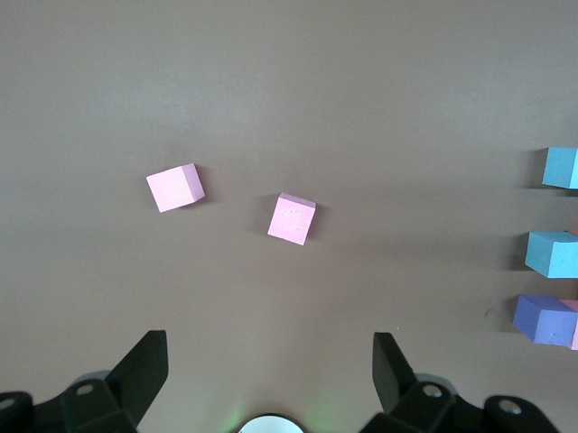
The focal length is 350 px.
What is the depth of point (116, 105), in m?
0.583
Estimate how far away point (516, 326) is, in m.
0.618
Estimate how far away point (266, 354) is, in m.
0.675
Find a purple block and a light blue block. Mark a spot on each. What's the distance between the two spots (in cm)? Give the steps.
Purple block: pixel (546, 320), depth ≈ 56.0 cm
Light blue block: pixel (561, 173), depth ≈ 52.6 cm
Gap in the image plane ≈ 23.3 cm
Depth gap = 56.0 - 52.6 = 3.4 cm
Straight-line distance = √(gap in the image plane² + depth gap²) = √(23.3² + 3.4²) = 23.5 cm
